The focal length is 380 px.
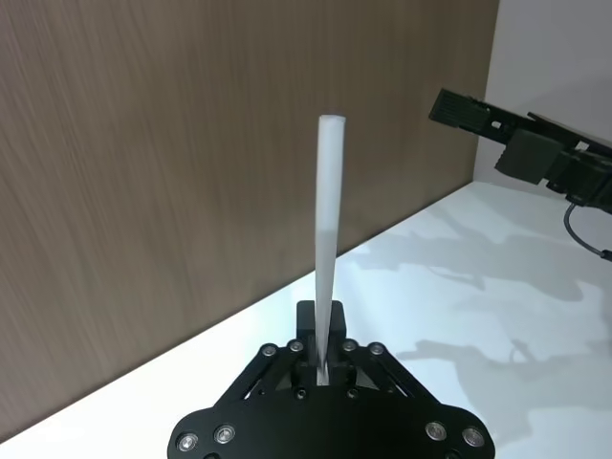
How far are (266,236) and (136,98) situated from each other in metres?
0.22

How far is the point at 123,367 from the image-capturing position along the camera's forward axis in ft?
1.32

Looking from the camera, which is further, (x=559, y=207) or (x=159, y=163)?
(x=559, y=207)

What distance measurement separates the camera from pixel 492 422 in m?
0.33

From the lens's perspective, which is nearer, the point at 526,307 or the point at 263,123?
the point at 263,123

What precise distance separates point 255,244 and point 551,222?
533 mm

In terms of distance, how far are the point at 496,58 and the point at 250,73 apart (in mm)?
555

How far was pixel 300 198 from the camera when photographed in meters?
0.50

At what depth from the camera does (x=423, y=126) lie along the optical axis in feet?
2.10

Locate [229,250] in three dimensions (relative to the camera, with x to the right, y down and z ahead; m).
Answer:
(-0.089, 0.022, 0.447)

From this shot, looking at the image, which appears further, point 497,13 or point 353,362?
point 497,13

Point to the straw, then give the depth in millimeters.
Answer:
(329, 240), 153 millimeters

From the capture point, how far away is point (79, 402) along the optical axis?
0.38 metres

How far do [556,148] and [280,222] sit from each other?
0.36 meters

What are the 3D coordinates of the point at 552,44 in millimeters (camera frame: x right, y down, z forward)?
(427, -323, 644)

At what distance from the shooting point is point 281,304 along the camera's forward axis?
1.612 ft

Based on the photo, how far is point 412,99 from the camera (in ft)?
1.94

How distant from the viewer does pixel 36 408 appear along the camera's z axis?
352mm
